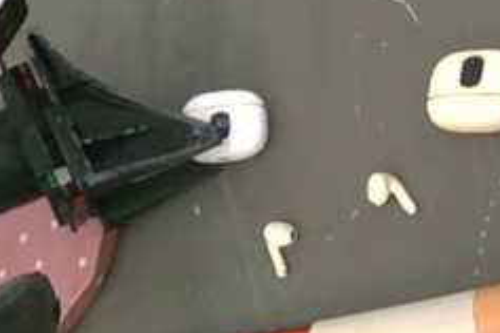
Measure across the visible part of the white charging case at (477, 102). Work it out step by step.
True size: about 4.4 cm
Edges: (477, 51), (477, 133)
Size in the image = 133 - 51 = 82 px
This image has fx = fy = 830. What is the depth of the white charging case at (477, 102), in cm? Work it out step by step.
Distance = focal length * true size / size in the image = 830 * 4.4 / 82 = 44.5 cm
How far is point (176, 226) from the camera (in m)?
0.531
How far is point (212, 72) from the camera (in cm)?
56.2
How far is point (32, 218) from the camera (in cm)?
58.8
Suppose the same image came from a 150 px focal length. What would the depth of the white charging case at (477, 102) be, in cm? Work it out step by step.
Distance = focal length * true size / size in the image = 150 * 4.4 / 82 = 8.0 cm
